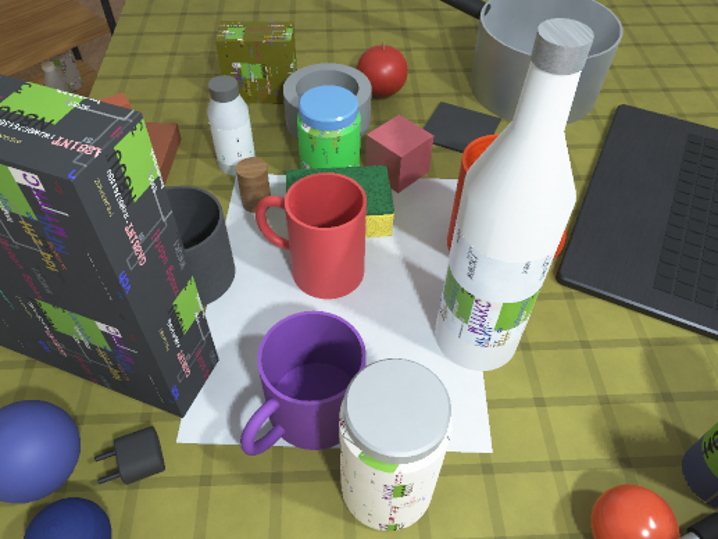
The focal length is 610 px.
The distance from the camera to the mug at 306,372 comes out to 534 mm.
In this image, the depth of point 304,135 is roughly 634 mm.
The cylinder at 253,182 and point 400,536 are 365 mm apart.
For the cylinder at 253,182 versus point 400,536, closer to the camera is point 400,536.
The depth of point 381,152 is 665 mm.
